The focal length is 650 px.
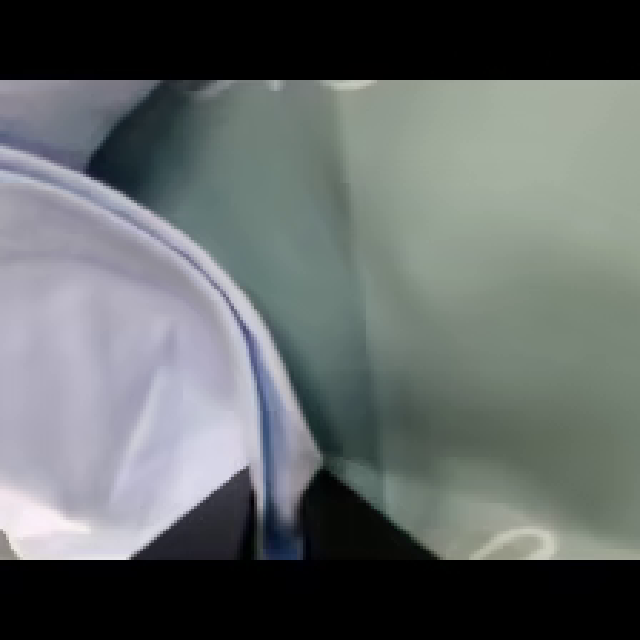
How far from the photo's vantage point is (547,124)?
0.085 meters

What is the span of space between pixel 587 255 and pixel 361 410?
0.050 m

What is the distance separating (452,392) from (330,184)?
4.1 cm

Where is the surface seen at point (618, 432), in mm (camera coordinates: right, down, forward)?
(54, 12, 105)

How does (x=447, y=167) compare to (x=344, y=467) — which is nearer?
(x=447, y=167)

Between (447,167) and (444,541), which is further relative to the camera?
(444,541)

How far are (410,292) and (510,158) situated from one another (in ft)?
0.085

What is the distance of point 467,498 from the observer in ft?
0.406

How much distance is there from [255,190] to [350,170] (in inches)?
0.74

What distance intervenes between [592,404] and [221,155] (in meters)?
0.074

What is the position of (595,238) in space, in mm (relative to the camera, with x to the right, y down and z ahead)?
(43, -16, 89)

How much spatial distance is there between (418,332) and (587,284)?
26mm

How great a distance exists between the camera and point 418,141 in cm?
9.6

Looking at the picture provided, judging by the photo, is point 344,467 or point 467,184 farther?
point 344,467

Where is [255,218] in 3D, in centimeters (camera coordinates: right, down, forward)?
(-0.4, -2.4, 11.5)

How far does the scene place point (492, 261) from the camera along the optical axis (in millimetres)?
99

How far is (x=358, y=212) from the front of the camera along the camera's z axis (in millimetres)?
104

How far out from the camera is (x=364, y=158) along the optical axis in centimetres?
10.2

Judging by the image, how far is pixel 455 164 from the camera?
9.5 centimetres

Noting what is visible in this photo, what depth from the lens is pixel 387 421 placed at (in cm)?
12.3

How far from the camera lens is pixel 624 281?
91 mm
